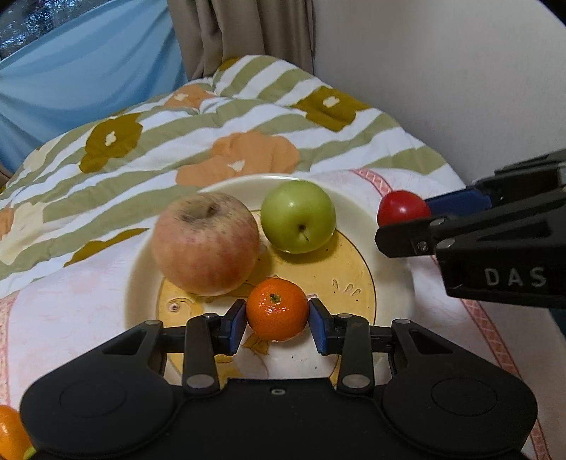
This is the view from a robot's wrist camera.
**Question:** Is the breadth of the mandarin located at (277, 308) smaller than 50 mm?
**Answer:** yes

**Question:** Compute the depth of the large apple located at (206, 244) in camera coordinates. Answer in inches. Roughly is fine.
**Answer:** 6 in or so.

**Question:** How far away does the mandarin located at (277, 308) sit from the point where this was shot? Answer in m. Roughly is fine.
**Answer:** Depth: 0.13 m.

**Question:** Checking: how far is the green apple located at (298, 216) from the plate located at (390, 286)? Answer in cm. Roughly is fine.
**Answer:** Estimated: 8 cm.

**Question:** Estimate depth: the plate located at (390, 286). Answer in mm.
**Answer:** Its depth is about 167 mm.

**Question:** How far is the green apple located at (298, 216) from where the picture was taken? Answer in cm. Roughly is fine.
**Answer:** Around 17 cm.

